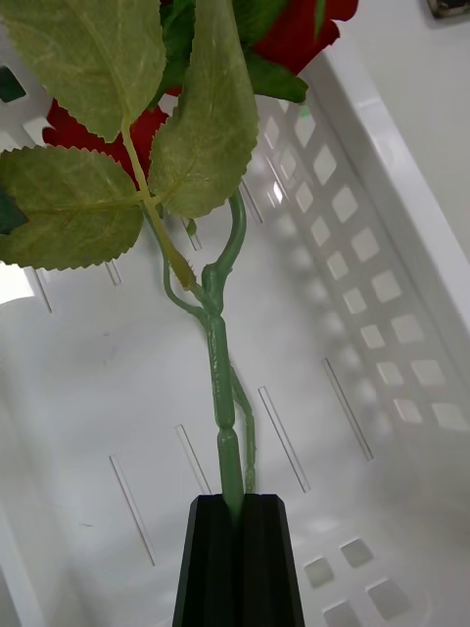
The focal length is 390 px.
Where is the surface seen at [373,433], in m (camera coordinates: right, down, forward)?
(0.096, 0.079, 0.255)

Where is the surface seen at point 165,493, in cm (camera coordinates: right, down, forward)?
(-4.1, 11.5, 24.7)

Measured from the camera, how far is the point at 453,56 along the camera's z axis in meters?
0.301

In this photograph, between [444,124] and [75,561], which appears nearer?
[75,561]

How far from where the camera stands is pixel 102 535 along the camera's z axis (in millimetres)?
242

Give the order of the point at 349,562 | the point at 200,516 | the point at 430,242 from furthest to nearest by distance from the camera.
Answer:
the point at 349,562, the point at 430,242, the point at 200,516

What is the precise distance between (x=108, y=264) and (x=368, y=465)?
0.221 meters

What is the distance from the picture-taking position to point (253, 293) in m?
0.263

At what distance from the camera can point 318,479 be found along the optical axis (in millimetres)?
249

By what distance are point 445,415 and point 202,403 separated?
142 millimetres

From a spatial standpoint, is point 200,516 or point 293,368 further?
point 293,368

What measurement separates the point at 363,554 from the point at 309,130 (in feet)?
0.815

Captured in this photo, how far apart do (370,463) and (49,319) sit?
0.770 feet

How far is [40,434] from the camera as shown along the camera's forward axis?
24.8 centimetres

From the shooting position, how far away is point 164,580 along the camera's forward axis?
0.787ft

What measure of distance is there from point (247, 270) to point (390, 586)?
19.7 cm

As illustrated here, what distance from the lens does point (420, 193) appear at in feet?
0.554

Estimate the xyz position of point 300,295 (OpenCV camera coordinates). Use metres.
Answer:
(0.048, -0.013, 0.264)

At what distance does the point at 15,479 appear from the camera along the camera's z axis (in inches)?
9.17

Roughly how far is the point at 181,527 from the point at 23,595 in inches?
3.59

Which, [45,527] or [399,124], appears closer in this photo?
[45,527]

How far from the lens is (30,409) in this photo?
24.9 centimetres

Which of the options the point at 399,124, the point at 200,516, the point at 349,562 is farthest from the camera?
the point at 399,124
